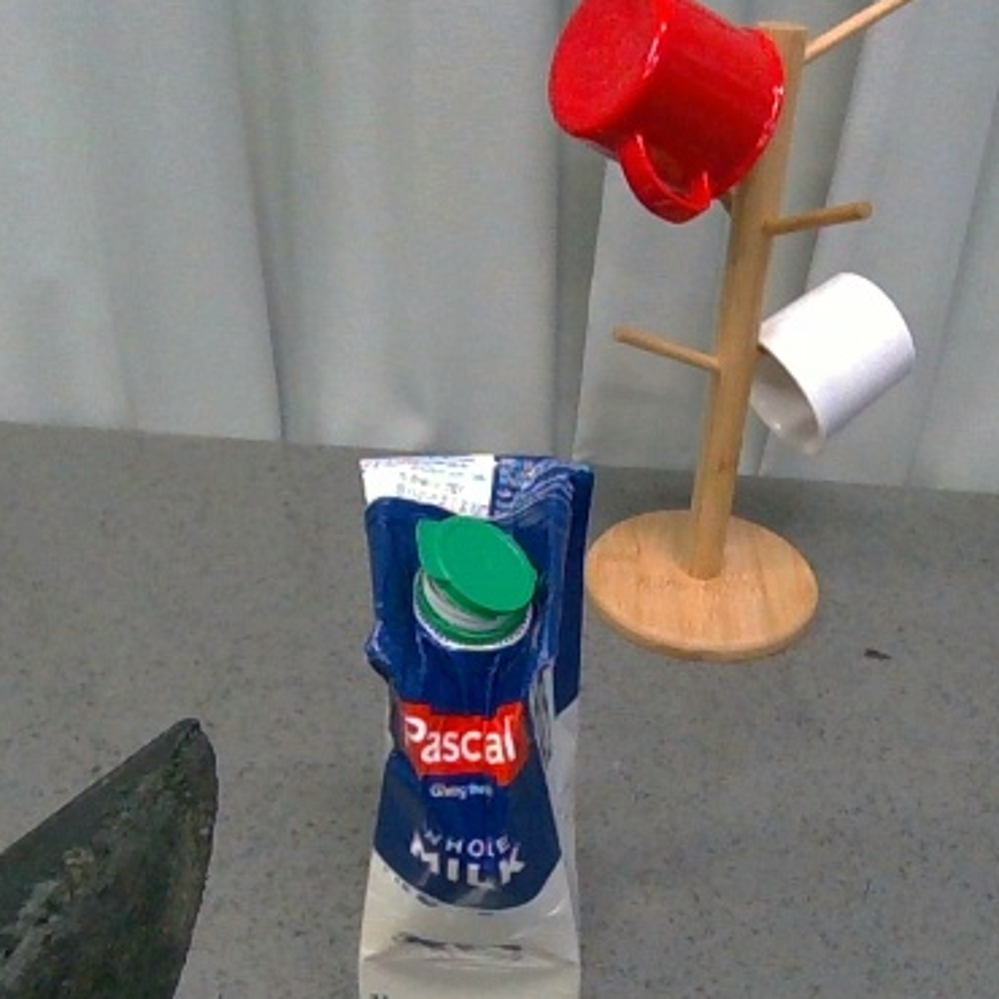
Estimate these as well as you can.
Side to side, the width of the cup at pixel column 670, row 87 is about 6.4 cm.
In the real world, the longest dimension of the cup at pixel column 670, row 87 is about 9.3 cm.
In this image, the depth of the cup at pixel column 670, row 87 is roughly 40.2 cm.
